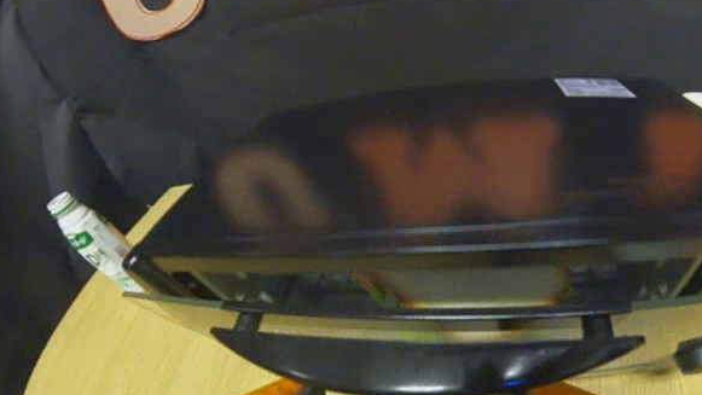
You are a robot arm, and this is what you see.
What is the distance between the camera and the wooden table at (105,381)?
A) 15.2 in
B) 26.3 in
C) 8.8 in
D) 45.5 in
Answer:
A)
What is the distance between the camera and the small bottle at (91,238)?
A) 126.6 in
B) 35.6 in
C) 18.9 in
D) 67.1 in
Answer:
C)
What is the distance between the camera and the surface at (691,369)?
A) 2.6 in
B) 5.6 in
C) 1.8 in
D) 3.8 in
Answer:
B)
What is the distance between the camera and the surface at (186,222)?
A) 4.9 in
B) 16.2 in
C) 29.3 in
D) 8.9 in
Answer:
D)
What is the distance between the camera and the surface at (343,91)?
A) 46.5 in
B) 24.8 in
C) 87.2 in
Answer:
B)
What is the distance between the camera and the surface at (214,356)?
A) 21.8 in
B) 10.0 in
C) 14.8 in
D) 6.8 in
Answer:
C)
